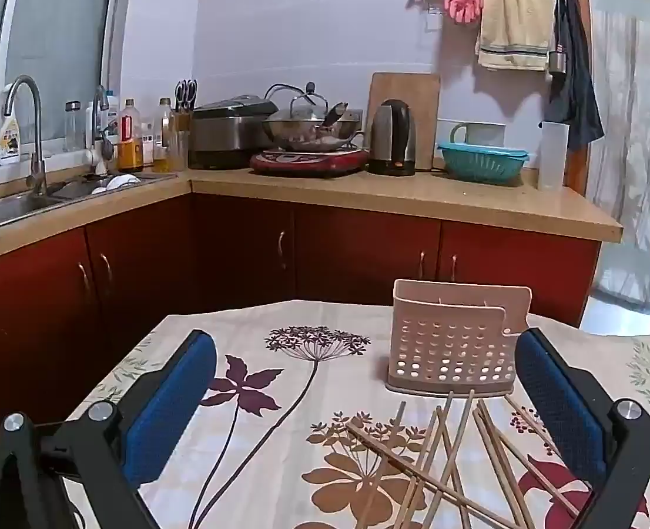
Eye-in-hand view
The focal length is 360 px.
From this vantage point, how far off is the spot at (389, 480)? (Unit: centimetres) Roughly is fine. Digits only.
34
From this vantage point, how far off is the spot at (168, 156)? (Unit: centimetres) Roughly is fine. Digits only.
115
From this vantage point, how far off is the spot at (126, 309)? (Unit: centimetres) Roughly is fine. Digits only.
85
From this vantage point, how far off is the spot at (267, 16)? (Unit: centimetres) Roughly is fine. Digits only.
131
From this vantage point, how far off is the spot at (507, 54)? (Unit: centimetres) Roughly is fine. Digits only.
93
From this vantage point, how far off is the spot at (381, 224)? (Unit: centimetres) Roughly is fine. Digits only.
82
